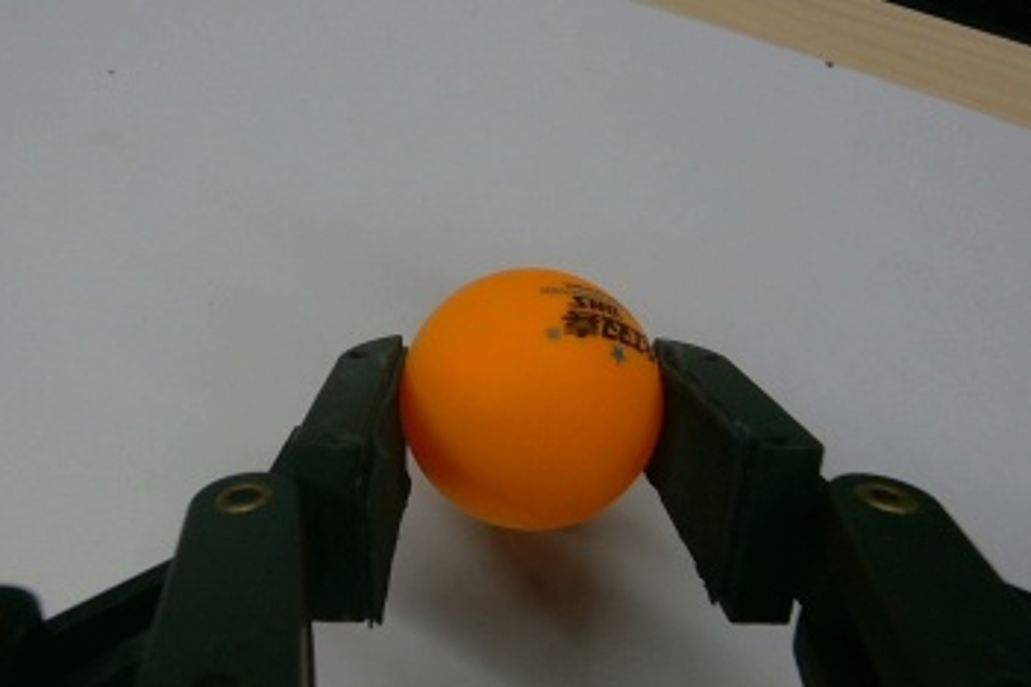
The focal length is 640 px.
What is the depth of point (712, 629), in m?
0.116
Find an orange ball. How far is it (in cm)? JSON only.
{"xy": [530, 391], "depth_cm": 8.0}
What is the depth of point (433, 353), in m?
0.086
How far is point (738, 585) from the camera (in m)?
0.075
